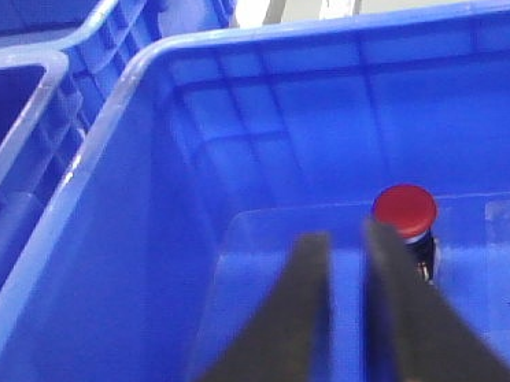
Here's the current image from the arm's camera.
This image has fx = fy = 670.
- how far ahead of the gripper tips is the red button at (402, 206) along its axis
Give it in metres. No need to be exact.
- approximately 0.26 m
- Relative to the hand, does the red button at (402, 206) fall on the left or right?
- right
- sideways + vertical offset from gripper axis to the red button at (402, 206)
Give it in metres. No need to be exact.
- right by 0.04 m; down by 0.13 m
